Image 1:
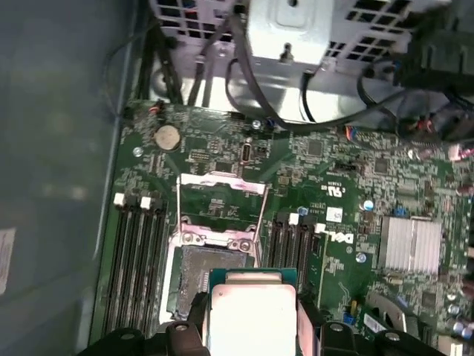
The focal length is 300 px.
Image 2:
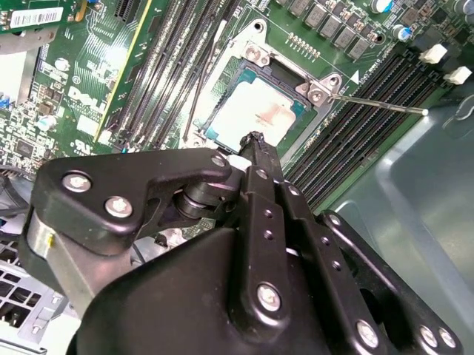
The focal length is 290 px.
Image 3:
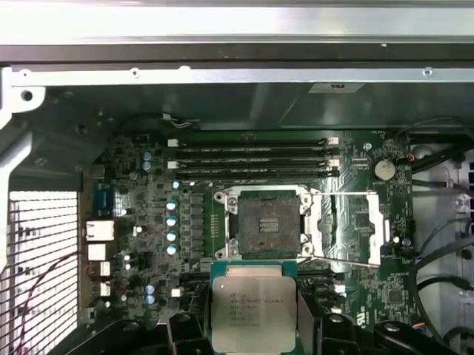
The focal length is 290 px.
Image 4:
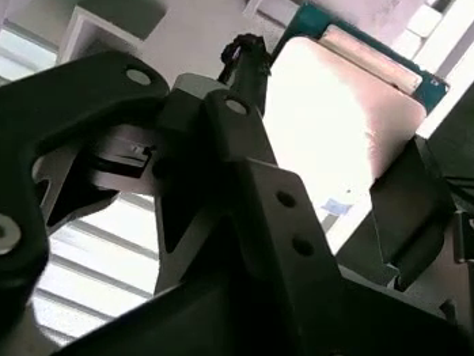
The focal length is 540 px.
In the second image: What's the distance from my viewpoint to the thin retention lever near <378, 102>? 137 mm
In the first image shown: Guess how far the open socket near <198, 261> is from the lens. 237 mm
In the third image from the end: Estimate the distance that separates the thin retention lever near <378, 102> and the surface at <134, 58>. 126 mm
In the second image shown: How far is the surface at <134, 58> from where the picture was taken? 156 mm
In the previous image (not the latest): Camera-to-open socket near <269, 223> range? 280 mm
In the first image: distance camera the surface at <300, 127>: 239 mm
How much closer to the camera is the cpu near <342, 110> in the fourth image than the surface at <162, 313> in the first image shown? 96 mm
